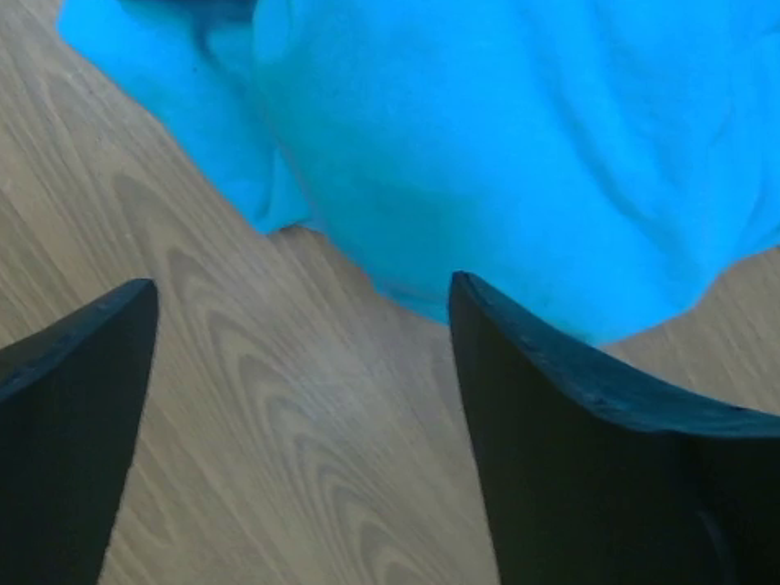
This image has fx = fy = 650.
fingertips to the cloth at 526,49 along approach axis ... 5.1 centimetres
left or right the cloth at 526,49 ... Right
